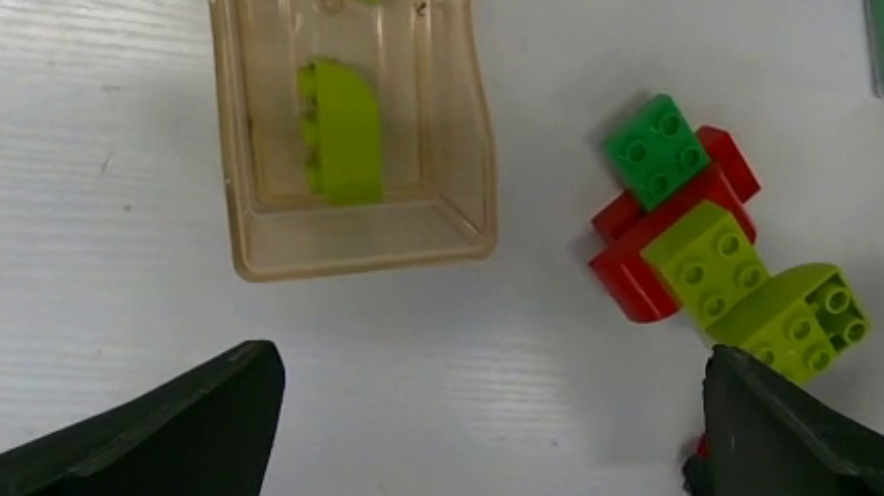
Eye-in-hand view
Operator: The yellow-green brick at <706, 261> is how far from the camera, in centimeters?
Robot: 28.1 centimeters
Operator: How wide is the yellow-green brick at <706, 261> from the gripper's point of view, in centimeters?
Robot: 3.1 centimeters
